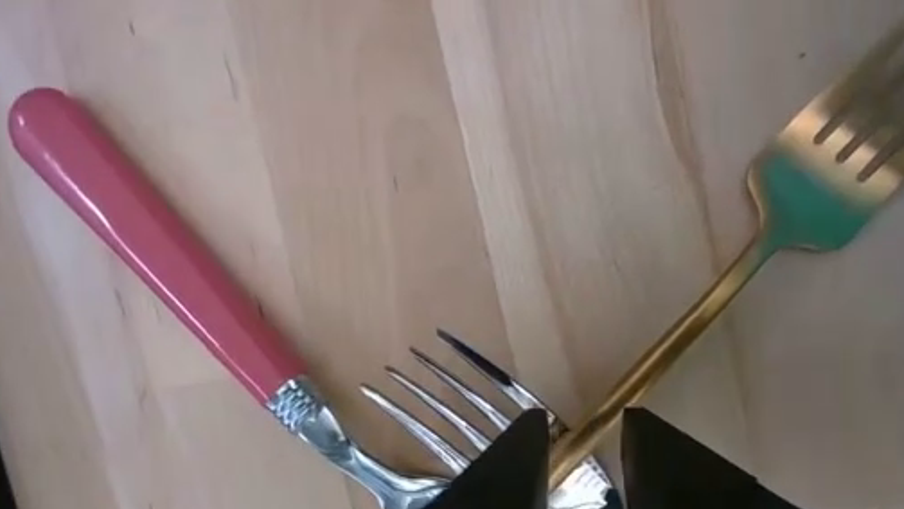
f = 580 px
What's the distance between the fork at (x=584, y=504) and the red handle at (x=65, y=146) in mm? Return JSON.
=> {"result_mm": 146}
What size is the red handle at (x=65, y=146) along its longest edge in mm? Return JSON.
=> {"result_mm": 93}
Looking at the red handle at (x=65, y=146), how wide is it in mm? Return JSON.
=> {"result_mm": 16}
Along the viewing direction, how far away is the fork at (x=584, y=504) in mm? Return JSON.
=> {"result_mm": 124}
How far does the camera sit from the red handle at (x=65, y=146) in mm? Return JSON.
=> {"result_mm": 136}
